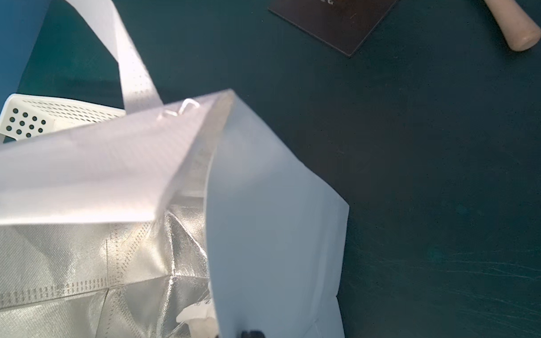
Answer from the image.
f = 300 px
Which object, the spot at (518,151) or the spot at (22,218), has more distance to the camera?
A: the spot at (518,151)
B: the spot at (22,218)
A
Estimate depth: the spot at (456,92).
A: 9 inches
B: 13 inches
B
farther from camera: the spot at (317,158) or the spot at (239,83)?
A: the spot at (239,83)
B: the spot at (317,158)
A
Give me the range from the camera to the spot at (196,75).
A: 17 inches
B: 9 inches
A
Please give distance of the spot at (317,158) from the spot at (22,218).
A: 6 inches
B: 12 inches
B
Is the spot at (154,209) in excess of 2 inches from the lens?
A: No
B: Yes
B
